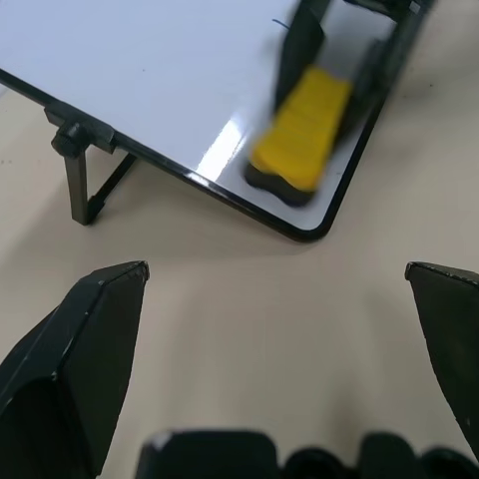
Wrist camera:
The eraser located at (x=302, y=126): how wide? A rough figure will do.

Roughly 29 millimetres.

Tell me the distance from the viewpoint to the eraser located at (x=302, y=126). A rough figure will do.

Roughly 174 millimetres.

